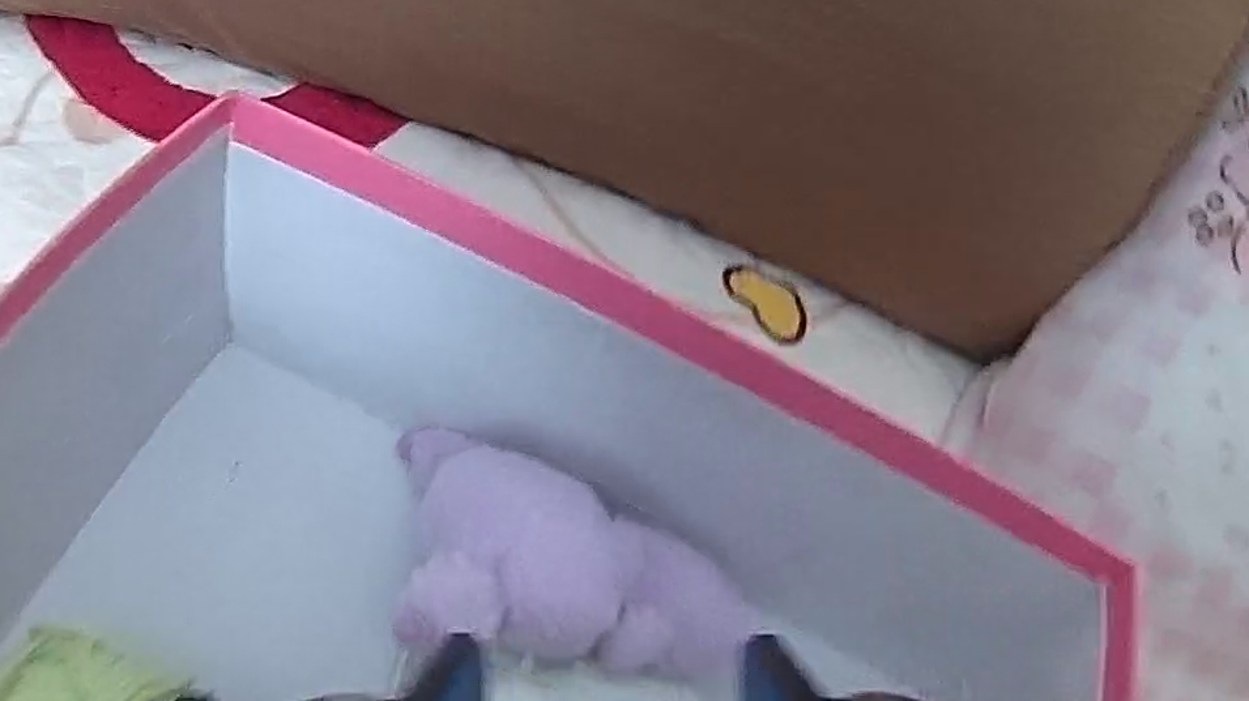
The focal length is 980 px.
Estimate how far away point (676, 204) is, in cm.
39.5
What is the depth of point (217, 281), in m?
0.290
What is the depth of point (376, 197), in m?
0.248
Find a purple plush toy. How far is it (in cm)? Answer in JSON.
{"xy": [524, 558], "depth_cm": 25.0}
